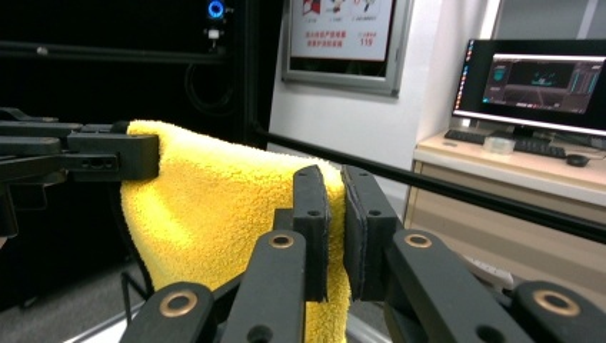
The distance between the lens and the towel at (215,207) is 159 millimeters.
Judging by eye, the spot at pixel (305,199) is 88 millimeters from the camera.
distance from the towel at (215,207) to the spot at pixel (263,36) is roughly 1382 millimeters
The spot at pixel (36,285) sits 1249 millimeters from the camera.
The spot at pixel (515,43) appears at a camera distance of 1321 millimeters.
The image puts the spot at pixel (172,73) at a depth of 1289 millimeters.
